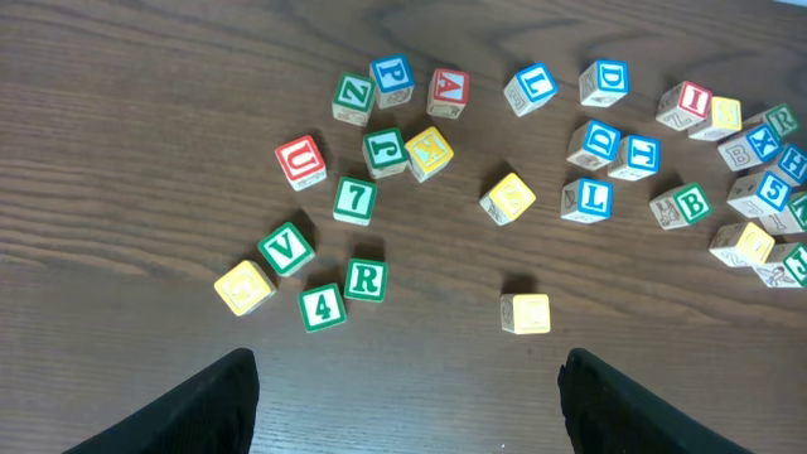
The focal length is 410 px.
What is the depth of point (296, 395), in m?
0.321
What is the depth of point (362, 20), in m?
0.376
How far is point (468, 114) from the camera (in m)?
0.376
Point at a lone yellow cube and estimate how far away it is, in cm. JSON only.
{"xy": [523, 313], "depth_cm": 32.4}
